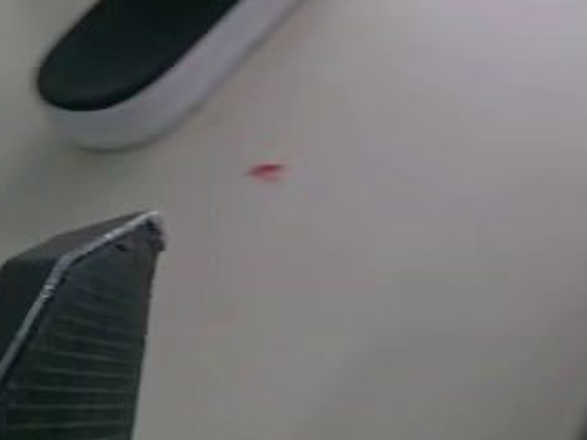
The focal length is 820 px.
<question>How far back from the lens is the spot at pixel <82, 256>? Roughly is fine. Tell me briefly.</question>
<answer>Its depth is about 8 centimeters.</answer>
<question>how far away is the spot at pixel <59, 292> from the camera in this shot
Roughly is fine. Tell me briefly.</question>
<answer>8 centimeters from the camera.</answer>
<question>Along the viewing direction, how far away is the spot at pixel <57, 382>? Roughly is fine. Tell me briefly.</question>
<answer>7 centimeters or so.</answer>
<question>I want to know how far the spot at pixel <51, 302> is from the camera. Roughly is fine. Tell me briefly.</question>
<answer>Approximately 8 centimeters.</answer>
